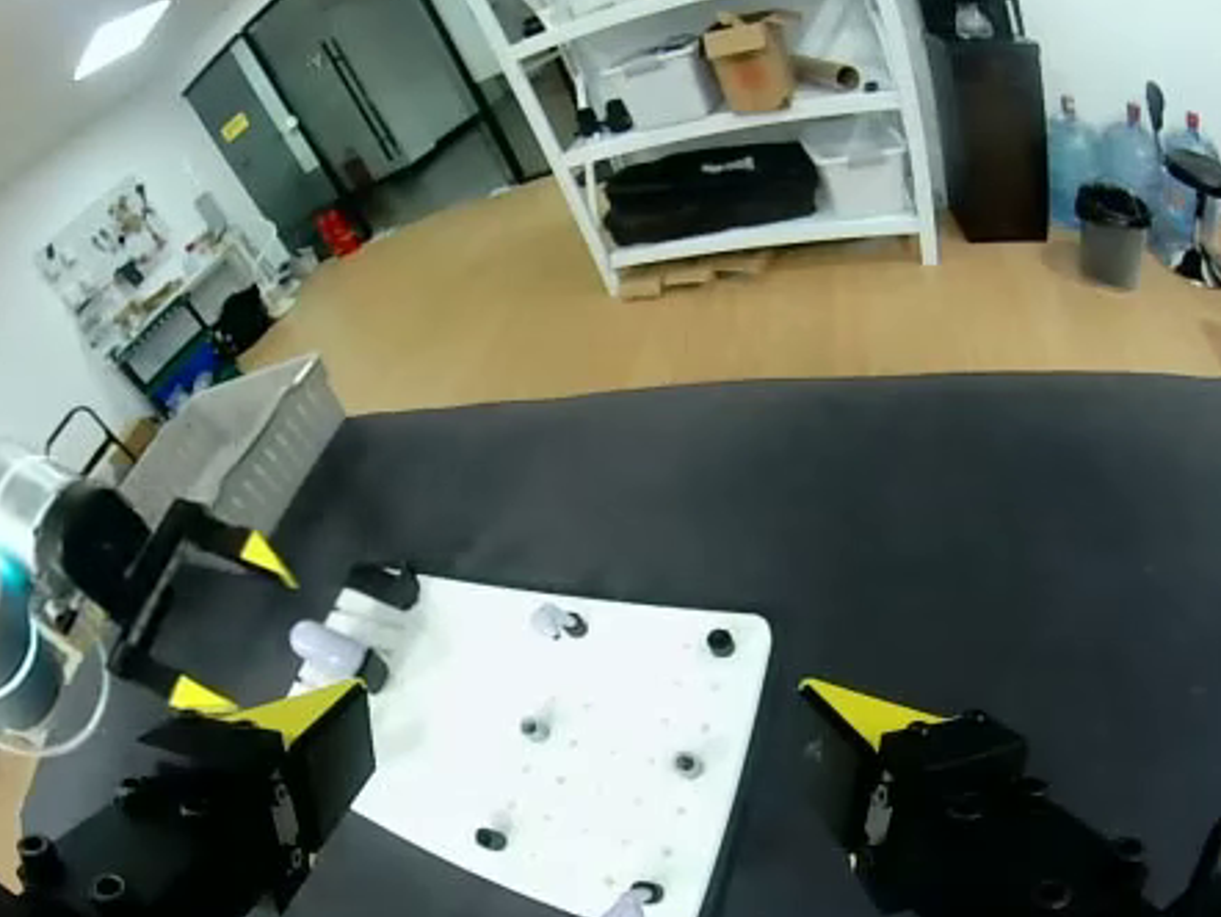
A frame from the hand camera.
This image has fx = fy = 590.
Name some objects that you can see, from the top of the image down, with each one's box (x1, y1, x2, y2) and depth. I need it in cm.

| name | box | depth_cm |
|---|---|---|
| cardboard box | [702, 14, 796, 113] | 125.4 |
| white plastic storage bin | [602, 36, 721, 130] | 140.4 |
| white metal shelf | [564, 86, 901, 168] | 133.5 |
| white plastic storage bin | [801, 122, 909, 218] | 151.2 |
| black bag | [605, 141, 818, 246] | 182.4 |
| white metal shelf | [610, 210, 920, 271] | 170.8 |
| black bag | [213, 287, 273, 359] | 369.4 |
| white plastic crate | [122, 356, 343, 533] | 49.5 |

